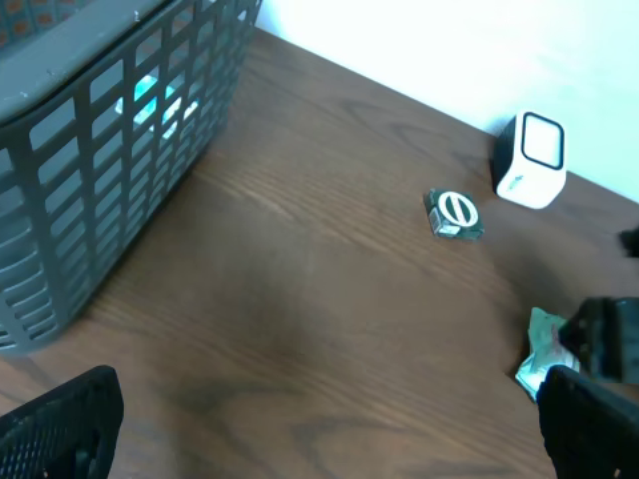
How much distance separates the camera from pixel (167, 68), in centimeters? 25.7
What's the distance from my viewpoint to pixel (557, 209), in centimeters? 66.2
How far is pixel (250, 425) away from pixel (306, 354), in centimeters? 8.1
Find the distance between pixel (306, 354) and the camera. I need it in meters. 0.405
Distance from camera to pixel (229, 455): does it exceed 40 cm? no
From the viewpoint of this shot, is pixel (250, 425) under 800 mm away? yes
